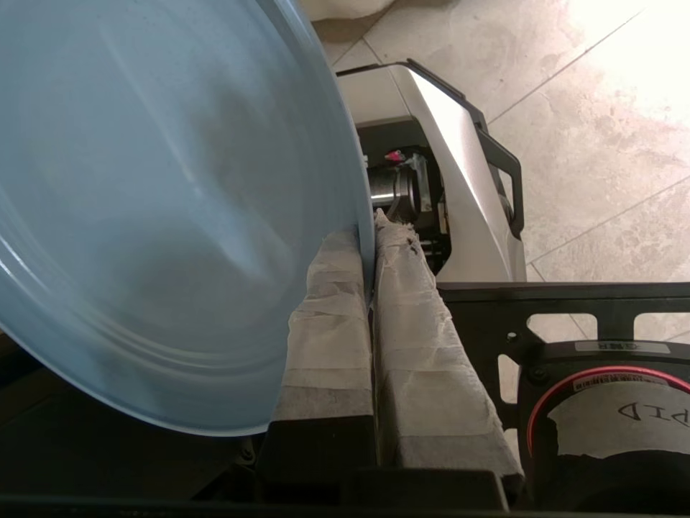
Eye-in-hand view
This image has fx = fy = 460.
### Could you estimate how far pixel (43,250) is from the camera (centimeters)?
20.1 cm

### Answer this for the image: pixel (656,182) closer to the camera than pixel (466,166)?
no

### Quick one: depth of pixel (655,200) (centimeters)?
99.1 cm

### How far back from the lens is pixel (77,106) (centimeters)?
18.0 cm

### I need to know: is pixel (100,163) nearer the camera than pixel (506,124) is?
yes

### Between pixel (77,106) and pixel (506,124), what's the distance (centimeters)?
98.4 cm

